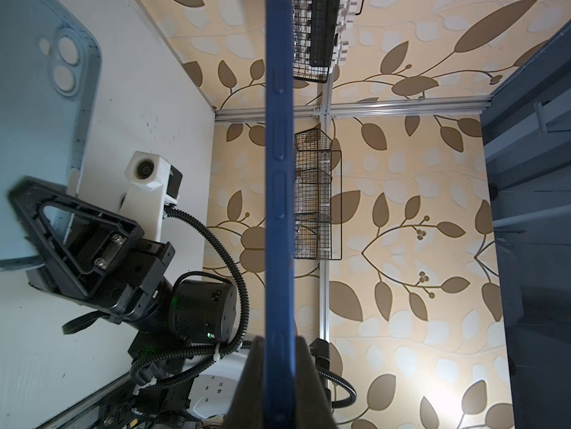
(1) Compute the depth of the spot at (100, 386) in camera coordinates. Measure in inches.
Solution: Approx. 16.2 in.
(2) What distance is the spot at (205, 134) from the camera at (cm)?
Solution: Approx. 79.5 cm.
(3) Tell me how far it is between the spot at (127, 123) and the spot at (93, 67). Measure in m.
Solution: Approx. 0.363 m.
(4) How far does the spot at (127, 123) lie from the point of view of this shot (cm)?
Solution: Approx. 46.7 cm.
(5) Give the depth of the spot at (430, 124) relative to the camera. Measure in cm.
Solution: Approx. 84.1 cm.
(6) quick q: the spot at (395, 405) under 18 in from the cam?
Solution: No.
